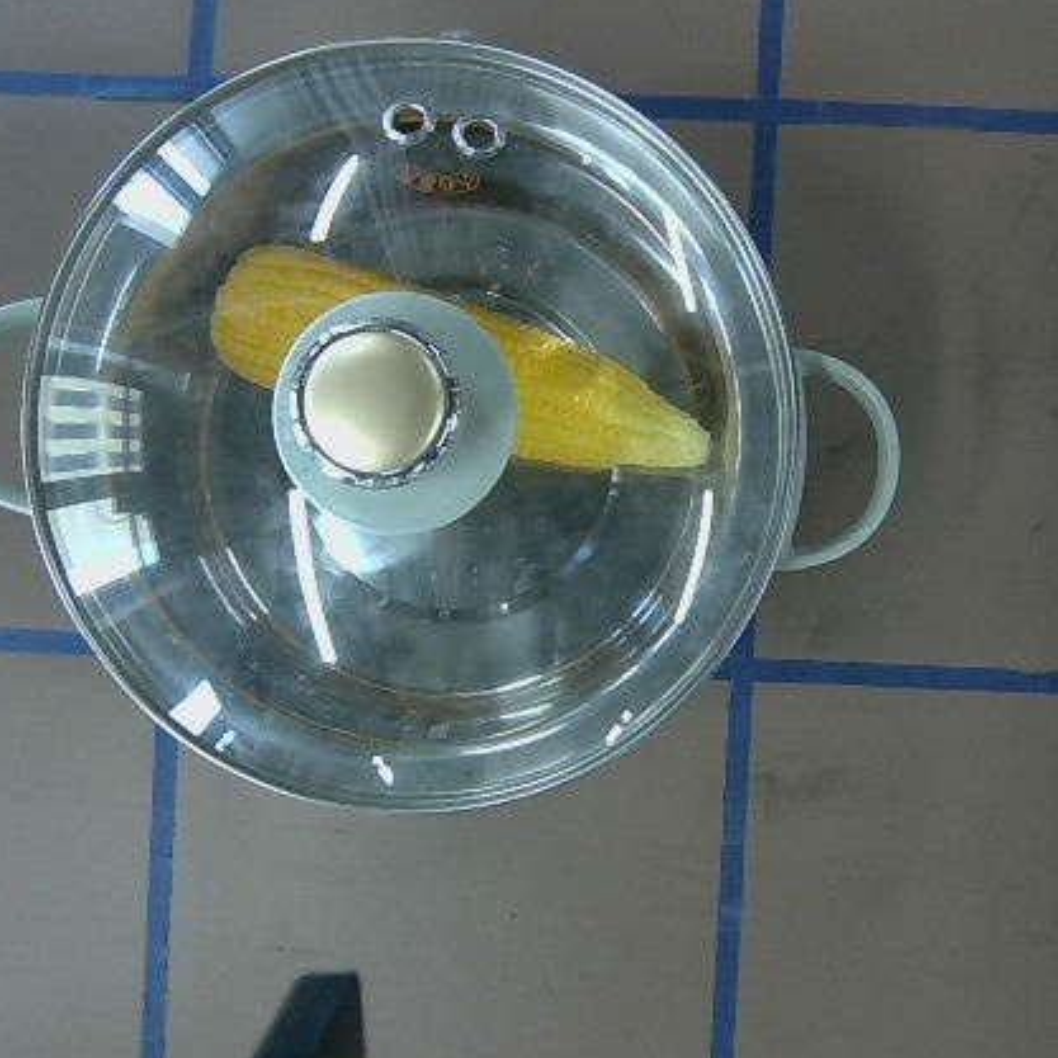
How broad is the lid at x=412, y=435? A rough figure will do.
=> In reality, the lid at x=412, y=435 is 24 centimetres wide.
